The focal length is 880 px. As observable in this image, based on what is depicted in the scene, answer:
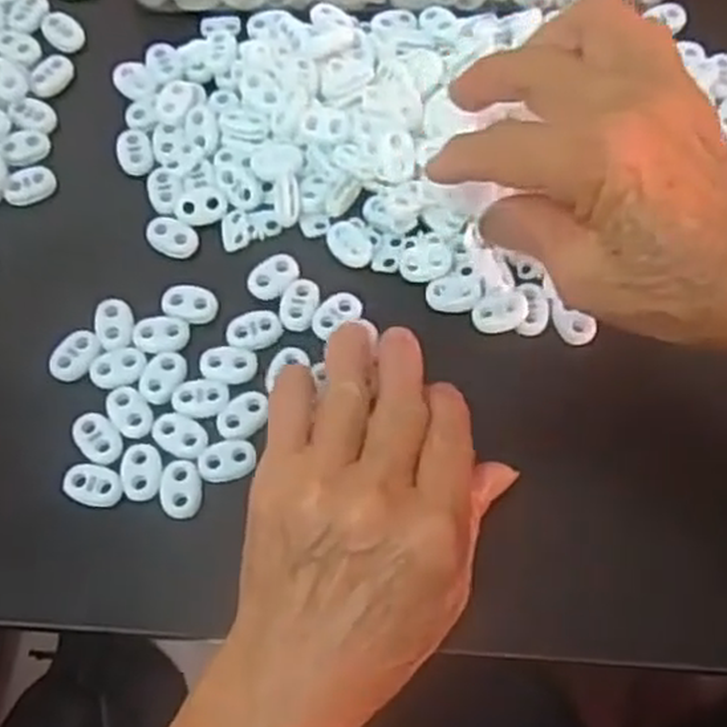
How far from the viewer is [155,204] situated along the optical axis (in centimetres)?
39.0

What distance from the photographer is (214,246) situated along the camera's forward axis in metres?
0.39

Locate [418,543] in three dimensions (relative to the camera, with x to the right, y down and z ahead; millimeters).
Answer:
(17, 57, 268)

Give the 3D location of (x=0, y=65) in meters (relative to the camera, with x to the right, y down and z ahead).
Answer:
(-0.162, -0.131, 0.421)

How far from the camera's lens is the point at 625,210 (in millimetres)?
269

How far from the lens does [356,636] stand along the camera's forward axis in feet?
0.88

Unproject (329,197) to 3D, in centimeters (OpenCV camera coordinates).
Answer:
(-1.4, -6.8, 38.3)

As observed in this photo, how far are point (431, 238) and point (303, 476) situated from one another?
5.34 inches

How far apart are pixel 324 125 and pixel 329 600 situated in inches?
8.31

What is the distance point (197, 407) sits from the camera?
0.35 m

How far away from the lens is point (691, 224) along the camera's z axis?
0.27 meters

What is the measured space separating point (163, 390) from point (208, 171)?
0.10 meters

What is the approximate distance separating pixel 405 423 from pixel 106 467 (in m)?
0.12

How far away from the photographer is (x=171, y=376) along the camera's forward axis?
35.6 cm

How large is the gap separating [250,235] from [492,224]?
0.11m

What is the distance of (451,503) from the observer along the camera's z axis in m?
0.28

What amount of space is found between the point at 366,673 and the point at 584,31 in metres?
0.23

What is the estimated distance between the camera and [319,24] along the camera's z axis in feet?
1.39
